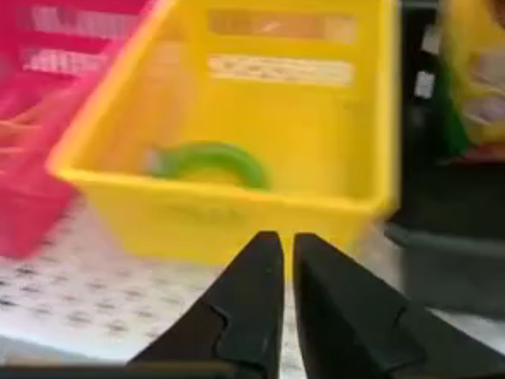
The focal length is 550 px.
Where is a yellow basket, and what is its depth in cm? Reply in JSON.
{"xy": [255, 69], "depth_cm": 30.6}
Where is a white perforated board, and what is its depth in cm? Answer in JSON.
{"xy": [75, 304], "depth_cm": 21.6}
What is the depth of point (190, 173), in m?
0.256
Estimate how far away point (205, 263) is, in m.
0.227
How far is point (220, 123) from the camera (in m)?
0.296
